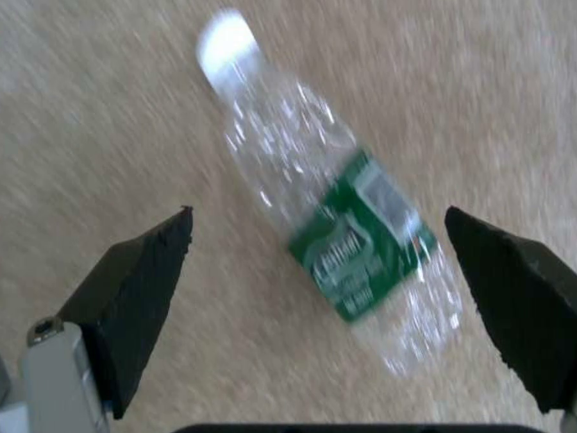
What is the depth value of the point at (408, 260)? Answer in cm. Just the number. 18.0
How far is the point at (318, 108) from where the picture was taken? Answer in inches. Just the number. 9.1
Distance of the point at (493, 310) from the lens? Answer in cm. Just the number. 9.7
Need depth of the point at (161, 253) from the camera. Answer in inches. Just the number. 3.9
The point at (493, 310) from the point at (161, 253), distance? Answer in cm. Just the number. 10.6
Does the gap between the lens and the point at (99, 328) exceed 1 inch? Yes
